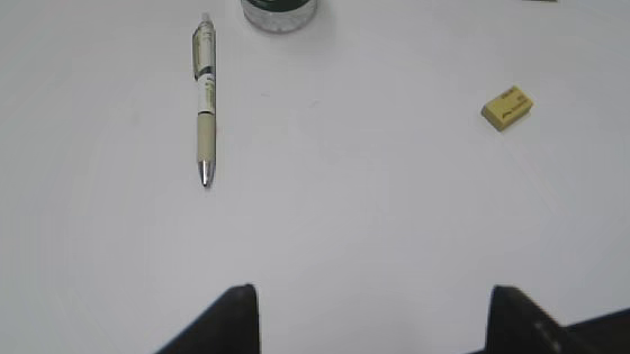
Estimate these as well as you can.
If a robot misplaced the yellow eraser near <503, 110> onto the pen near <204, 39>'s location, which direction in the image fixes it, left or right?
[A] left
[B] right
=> B
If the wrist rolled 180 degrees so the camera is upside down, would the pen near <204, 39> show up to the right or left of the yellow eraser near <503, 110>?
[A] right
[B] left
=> A
